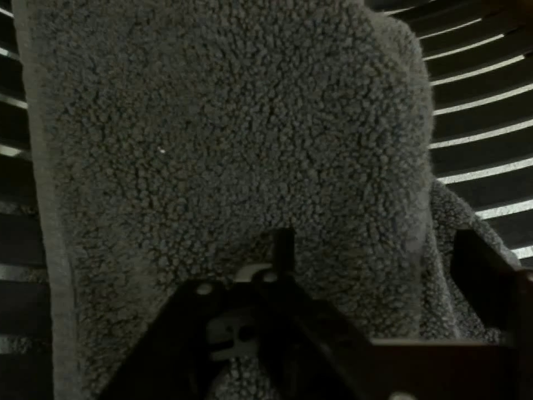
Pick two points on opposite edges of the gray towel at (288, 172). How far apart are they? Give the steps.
True span ≈ 15.7 cm
Edge pixels: (37, 201), (429, 157)
Span in the image = √((429 − 37)² + (201 − 157)²) = 394 px
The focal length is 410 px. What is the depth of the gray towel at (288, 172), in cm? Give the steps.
Distance = focal length × true span ÷ span in the image = 410 × 15.7 ÷ 394 = 16.3 cm
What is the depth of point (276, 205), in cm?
15.9
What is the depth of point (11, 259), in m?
0.15
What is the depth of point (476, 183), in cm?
23.6
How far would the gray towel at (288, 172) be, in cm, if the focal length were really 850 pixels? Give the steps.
Distance = focal length × true span ÷ span in the image = 850 × 15.7 ÷ 394 = 33.9 cm
